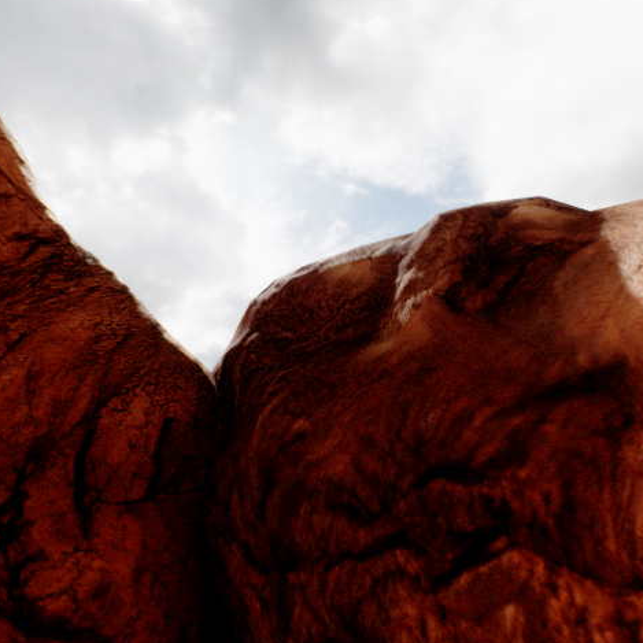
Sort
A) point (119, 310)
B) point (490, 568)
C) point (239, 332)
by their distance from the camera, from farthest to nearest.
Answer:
1. point (239, 332)
2. point (119, 310)
3. point (490, 568)

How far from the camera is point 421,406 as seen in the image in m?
6.90

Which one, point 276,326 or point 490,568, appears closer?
point 490,568

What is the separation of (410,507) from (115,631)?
19.6 feet

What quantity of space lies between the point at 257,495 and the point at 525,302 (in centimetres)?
642

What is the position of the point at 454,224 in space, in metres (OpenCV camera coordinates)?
(2.93, -2.14, 9.47)

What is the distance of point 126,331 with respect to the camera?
11.5 metres

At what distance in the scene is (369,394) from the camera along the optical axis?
809cm

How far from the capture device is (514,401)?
6180 millimetres

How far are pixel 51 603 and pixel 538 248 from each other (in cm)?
1030

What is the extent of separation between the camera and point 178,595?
31.3ft

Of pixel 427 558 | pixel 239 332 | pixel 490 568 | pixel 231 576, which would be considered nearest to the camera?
pixel 490 568

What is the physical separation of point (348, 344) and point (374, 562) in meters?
4.78

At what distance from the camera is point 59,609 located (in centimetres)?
764

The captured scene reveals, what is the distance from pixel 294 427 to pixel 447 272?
4394mm

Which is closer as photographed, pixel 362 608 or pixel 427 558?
pixel 427 558

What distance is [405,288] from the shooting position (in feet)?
30.1

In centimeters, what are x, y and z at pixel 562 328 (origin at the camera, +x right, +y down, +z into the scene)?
(370, 10, 659)

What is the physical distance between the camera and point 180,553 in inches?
402

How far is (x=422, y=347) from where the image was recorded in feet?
25.2

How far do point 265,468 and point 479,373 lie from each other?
4.90 metres

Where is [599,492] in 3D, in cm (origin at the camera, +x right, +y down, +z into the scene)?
(310, 190, 482)
